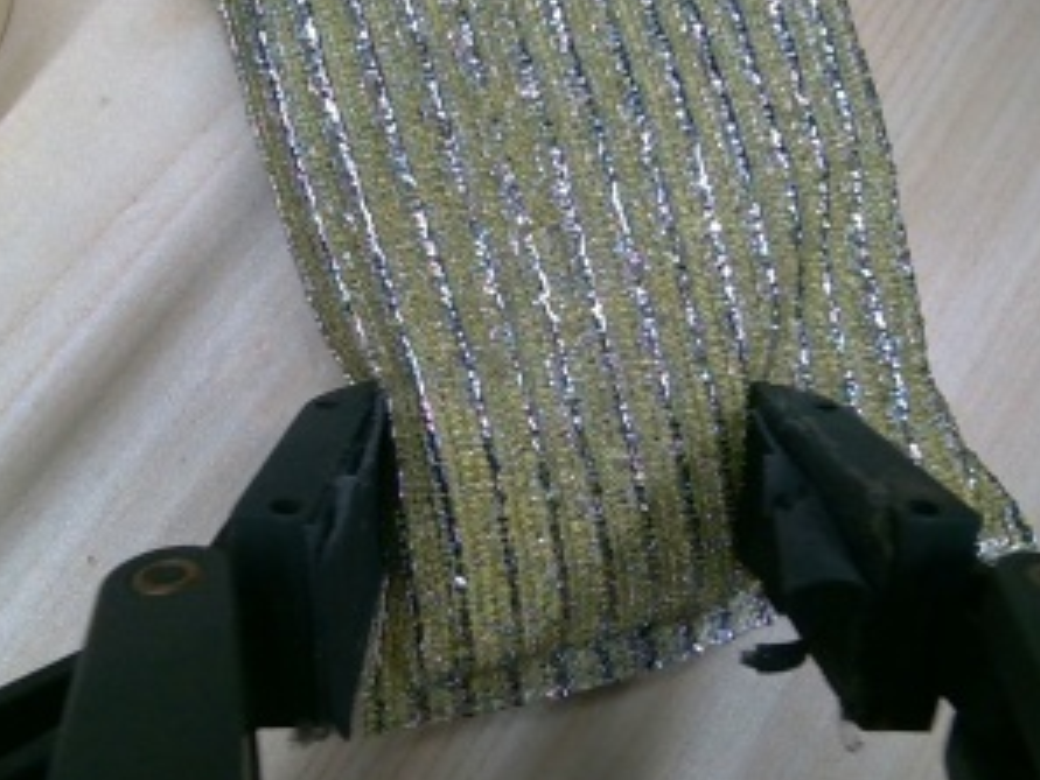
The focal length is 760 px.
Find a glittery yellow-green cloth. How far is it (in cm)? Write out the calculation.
Pixel: (583, 176)
Endpoints: (337, 352), (903, 237)
Apparent size = √((903 - 337)² + (352 - 237)²) = 578 px
Physical size ≈ 7.5 cm
Depth = focal length · physical size / apparent size = 760 · 7.5 / 578 = 9.9 cm
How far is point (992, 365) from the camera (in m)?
0.12
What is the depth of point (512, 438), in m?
0.09
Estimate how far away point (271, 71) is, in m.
0.09
